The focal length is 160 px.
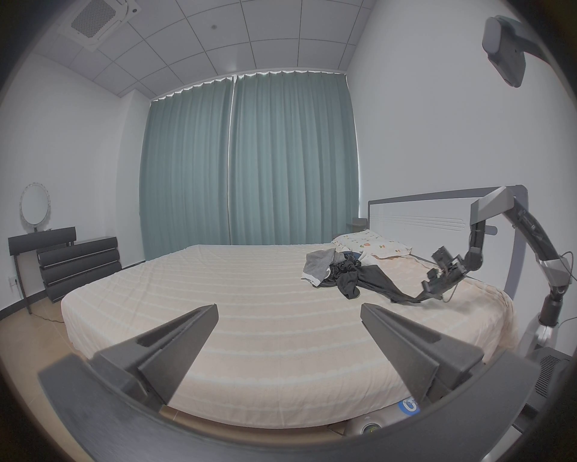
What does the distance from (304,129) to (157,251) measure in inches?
111.90

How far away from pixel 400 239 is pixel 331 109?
189.6cm

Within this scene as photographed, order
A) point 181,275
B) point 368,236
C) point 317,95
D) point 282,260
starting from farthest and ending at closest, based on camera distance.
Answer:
1. point 317,95
2. point 368,236
3. point 282,260
4. point 181,275

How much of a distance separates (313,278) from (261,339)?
1.283ft

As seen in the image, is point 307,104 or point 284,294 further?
point 307,104

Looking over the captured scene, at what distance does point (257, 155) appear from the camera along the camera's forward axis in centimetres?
186.6

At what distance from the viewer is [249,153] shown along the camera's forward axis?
6.106ft

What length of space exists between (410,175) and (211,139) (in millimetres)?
2319

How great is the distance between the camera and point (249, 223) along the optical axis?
197.6 cm

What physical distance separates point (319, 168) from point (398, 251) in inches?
53.85

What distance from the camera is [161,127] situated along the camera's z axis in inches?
69.90

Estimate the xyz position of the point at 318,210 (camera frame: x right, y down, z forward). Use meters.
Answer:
(0.390, -0.264, 1.954)

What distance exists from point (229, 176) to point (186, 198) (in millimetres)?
718

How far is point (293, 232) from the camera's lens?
1.986 m

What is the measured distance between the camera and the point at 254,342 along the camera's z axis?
357 mm

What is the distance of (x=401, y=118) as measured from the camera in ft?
2.976

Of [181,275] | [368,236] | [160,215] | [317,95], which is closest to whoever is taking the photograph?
[181,275]

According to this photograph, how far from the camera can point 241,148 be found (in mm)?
1851

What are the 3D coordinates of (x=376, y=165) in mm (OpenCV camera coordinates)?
(925, -680, 1421)

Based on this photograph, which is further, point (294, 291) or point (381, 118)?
point (381, 118)

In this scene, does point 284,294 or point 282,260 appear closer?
point 284,294

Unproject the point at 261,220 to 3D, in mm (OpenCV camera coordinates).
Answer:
(-340, -127, 1970)

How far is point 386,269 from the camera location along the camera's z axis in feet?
2.663
